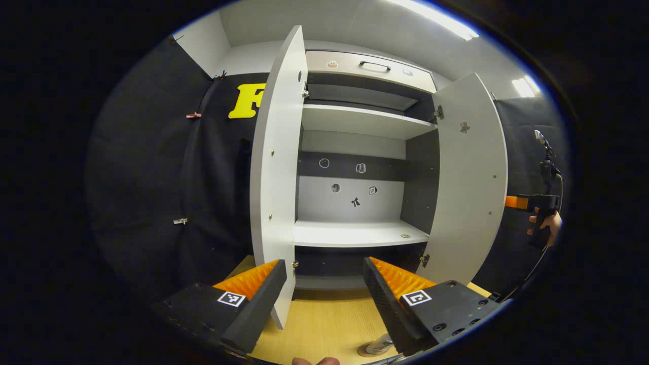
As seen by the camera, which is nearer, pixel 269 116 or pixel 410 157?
pixel 269 116

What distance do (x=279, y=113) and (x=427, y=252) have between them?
629 mm

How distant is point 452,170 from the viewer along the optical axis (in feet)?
1.267

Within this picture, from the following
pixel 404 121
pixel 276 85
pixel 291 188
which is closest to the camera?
pixel 276 85

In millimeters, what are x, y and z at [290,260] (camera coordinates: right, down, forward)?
(-87, 222, 368)

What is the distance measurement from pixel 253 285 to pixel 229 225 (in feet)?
2.755

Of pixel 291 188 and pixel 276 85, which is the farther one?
pixel 291 188

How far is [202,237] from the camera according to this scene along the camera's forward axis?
0.680 metres

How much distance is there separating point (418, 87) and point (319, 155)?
53.7 centimetres

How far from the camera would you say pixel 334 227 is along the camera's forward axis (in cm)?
61.0

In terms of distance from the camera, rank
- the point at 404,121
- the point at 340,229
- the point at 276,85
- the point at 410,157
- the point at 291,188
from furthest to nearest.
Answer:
the point at 410,157 > the point at 340,229 > the point at 404,121 > the point at 291,188 > the point at 276,85

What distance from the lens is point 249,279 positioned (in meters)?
0.097

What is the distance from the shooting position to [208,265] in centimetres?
67.3

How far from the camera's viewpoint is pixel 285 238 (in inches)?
12.61

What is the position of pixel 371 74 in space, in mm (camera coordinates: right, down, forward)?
(160, -424, 410)

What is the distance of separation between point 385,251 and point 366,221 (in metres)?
0.232

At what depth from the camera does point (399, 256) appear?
635 mm

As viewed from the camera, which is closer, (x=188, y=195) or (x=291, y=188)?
(x=291, y=188)

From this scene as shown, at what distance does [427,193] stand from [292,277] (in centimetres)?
57.2

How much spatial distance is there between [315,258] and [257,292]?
2.153ft

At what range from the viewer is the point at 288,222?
341mm

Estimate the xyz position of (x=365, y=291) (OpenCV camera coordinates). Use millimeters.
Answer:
(189, 552, 568)

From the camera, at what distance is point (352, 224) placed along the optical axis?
2.159 feet
